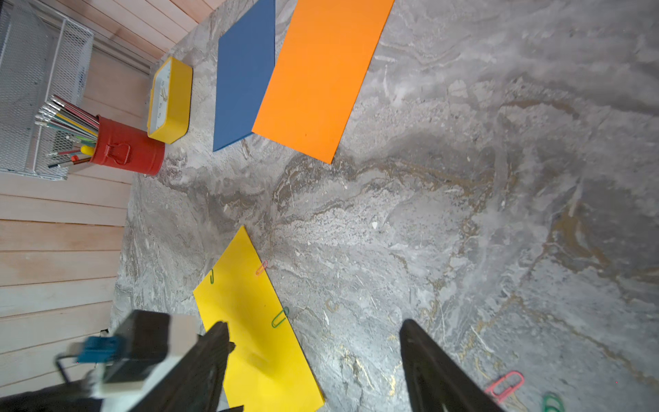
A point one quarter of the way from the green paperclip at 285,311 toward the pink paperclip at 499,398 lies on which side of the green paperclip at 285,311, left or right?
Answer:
Right.
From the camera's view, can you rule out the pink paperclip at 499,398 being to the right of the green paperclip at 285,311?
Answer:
No.
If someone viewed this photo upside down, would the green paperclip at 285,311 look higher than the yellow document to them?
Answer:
No.
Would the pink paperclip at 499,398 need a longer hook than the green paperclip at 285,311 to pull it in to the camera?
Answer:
No.
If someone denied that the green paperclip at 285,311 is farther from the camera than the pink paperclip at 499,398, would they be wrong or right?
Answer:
Wrong.
